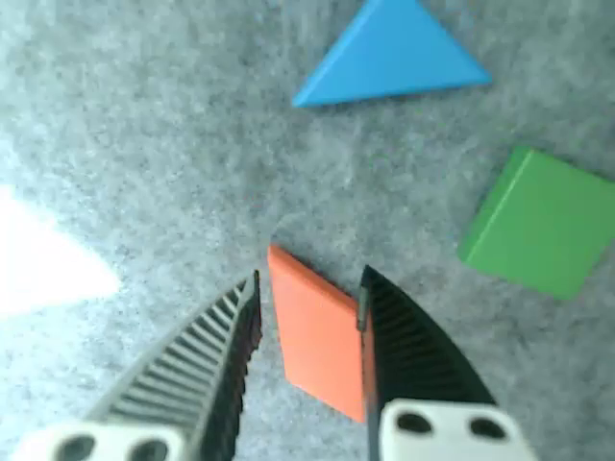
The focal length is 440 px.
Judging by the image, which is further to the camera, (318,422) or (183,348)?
(318,422)

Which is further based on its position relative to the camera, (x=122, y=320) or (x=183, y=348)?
(x=122, y=320)

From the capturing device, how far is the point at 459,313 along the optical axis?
0.137m

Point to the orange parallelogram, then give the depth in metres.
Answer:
(317,336), 0.132 metres

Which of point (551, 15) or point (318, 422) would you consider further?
point (318, 422)

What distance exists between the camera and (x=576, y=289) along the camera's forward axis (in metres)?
0.127

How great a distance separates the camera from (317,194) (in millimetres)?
116

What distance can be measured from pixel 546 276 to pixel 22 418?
0.583 ft

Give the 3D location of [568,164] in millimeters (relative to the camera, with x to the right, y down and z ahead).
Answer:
(68, -15, 110)

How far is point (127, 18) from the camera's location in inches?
3.77

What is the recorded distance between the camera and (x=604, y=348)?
0.490 feet

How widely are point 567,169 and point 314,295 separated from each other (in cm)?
7.3

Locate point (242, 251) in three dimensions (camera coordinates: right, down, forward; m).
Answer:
(-0.015, 0.007, 0.121)

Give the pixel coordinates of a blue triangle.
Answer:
(394,53)

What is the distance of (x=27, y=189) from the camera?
0.364 ft

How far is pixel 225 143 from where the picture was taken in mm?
108

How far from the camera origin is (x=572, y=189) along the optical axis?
113 mm

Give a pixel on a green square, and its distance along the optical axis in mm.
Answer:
(540,221), 116 mm

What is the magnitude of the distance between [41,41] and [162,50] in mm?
26

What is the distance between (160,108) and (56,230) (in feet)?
0.149
